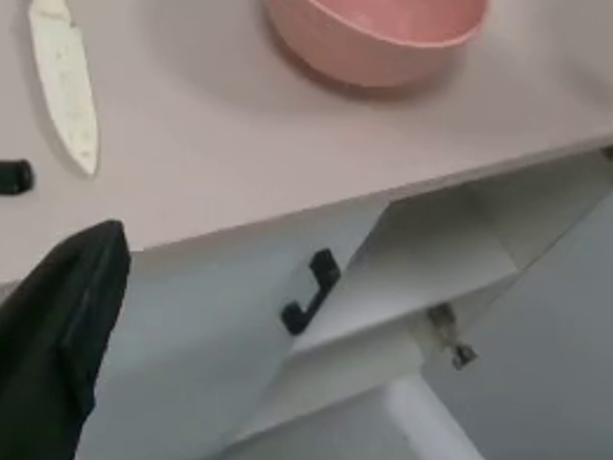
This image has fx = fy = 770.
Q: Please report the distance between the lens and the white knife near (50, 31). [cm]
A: 44.9 cm.
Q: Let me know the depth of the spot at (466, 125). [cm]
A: 52.7 cm.
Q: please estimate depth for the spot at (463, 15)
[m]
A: 0.503 m.
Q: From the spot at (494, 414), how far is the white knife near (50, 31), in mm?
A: 848 mm.
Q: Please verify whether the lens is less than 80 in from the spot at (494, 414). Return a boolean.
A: True
